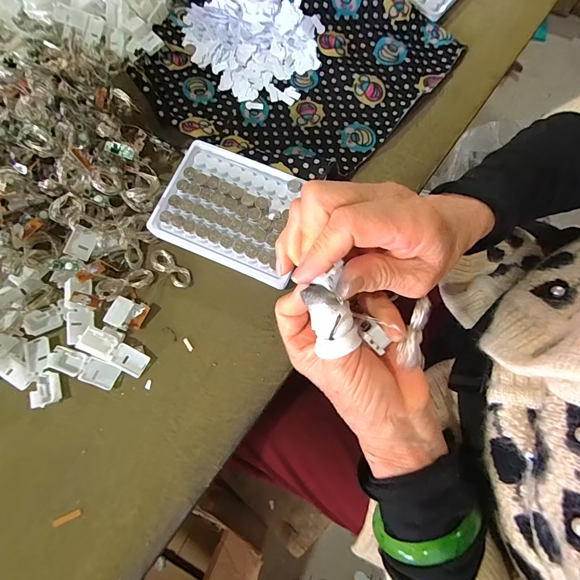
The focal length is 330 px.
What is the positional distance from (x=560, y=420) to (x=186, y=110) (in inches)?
14.88

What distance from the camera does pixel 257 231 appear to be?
10.99 inches

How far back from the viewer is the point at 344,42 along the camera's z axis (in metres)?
0.34

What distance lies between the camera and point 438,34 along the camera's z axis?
34.6 cm

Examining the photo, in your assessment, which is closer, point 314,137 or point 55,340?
point 55,340

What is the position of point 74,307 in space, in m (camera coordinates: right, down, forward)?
(-0.179, 0.014, 0.277)

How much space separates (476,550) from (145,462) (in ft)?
0.79

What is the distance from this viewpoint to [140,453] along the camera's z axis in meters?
0.27

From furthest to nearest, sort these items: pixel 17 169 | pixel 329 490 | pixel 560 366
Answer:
pixel 329 490, pixel 17 169, pixel 560 366

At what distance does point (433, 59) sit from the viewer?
0.34 metres

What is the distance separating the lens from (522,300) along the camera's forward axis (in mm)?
237

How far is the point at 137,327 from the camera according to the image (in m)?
0.29

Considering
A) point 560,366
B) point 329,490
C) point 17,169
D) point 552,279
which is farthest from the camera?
point 329,490

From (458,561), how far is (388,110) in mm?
364

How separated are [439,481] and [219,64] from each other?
0.41 meters

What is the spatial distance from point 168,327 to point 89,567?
0.608 feet

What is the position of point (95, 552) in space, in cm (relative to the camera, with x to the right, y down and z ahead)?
(-14.6, 19.8, 25.2)

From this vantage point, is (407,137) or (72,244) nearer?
(72,244)

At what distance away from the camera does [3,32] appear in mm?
343

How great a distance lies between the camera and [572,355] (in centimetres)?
16.7

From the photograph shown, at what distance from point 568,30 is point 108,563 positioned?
1938mm

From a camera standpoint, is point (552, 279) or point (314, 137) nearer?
point (552, 279)

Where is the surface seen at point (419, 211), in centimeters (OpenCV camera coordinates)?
(6.9, -4.2, 17.8)
